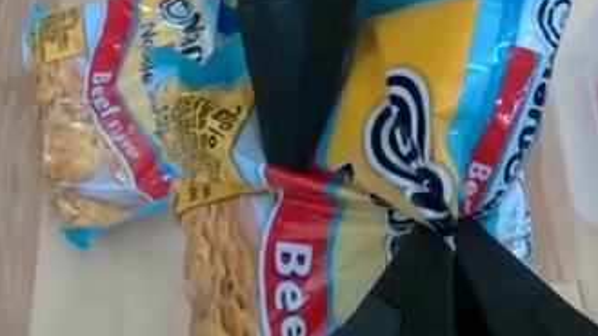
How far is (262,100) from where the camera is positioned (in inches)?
5.17

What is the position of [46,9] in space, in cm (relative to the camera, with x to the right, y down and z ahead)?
(-13.6, -8.6, 33.8)

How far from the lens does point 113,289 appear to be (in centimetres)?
32.5

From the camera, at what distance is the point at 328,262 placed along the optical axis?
127 mm

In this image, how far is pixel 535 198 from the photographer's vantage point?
35.7 centimetres

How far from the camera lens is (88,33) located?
321mm

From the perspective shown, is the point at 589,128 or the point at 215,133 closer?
the point at 215,133

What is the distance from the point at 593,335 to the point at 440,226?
0.041 metres

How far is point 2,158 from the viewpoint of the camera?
34.0cm

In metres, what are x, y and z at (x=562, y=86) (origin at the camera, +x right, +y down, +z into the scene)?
(0.179, -0.055, 0.380)

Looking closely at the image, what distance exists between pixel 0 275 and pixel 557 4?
0.308m

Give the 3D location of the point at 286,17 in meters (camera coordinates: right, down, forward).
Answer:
(-0.002, -0.030, 0.120)

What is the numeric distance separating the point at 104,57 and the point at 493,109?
255 millimetres

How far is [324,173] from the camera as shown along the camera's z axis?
4.97 inches

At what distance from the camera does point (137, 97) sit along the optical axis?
0.306 metres

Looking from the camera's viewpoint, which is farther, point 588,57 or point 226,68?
point 588,57

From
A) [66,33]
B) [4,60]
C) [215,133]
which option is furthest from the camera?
[4,60]

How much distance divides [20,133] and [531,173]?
300mm

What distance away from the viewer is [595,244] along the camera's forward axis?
0.349 m

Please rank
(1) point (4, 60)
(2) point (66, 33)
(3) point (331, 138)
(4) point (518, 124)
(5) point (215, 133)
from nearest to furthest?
(4) point (518, 124) → (3) point (331, 138) → (5) point (215, 133) → (2) point (66, 33) → (1) point (4, 60)

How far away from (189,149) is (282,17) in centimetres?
5.0

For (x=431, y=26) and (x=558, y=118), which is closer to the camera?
(x=431, y=26)

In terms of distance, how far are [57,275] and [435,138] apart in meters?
0.273
